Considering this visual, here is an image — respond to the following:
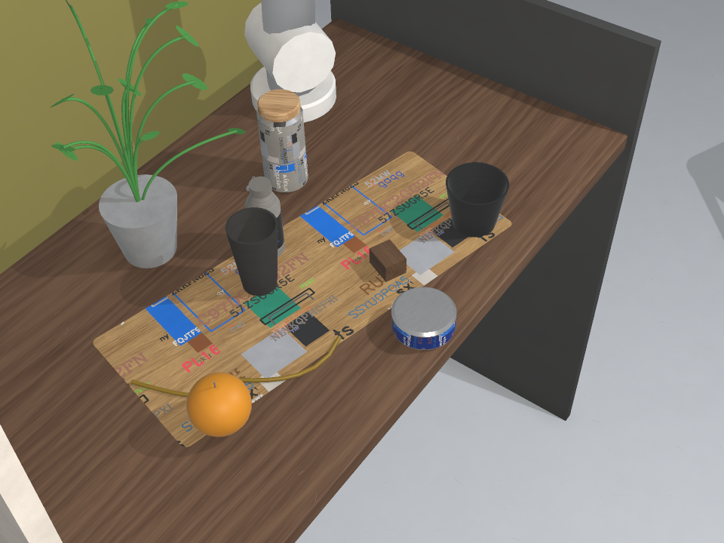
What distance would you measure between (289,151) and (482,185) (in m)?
0.284

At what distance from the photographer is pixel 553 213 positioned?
1.428 meters

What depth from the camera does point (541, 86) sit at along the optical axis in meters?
1.589

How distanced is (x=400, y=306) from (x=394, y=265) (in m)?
0.082

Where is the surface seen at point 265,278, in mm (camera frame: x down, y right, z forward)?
(10, -130, 1303)

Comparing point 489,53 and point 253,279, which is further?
point 489,53

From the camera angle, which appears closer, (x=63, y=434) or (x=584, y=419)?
(x=63, y=434)

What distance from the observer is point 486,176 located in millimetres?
1398

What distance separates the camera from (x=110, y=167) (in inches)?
65.93

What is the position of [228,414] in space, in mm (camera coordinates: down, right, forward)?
(166, -156, 1133)

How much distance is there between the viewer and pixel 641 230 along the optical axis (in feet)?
8.264

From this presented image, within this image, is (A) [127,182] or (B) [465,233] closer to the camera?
(A) [127,182]

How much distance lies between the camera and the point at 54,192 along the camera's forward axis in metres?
1.590

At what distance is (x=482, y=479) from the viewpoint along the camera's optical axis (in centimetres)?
203.7

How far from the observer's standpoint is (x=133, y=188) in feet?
4.270

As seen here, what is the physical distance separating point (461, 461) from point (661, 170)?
1095 mm

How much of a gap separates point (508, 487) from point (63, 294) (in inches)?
42.29
